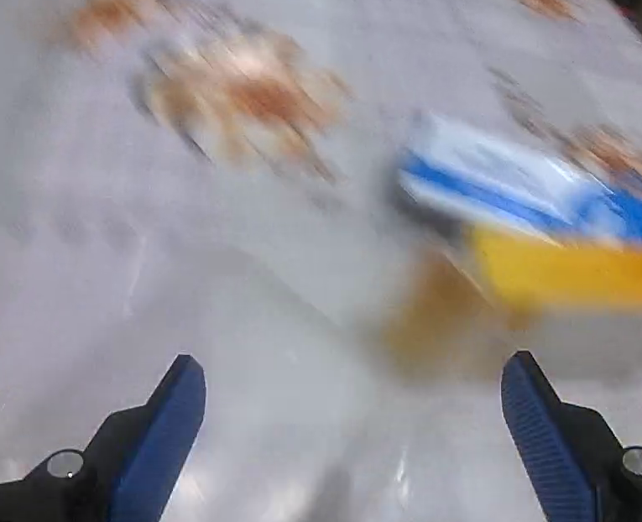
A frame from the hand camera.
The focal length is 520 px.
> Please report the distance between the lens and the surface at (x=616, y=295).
Roughly 0.178 metres
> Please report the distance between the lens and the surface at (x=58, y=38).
Roughly 0.285 metres
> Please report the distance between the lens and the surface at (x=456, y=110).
Roughly 0.332 metres
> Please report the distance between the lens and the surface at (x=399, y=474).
Roughly 0.200 metres
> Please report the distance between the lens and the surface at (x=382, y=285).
Roughly 0.248 metres
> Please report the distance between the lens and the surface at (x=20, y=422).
Roughly 0.172 metres
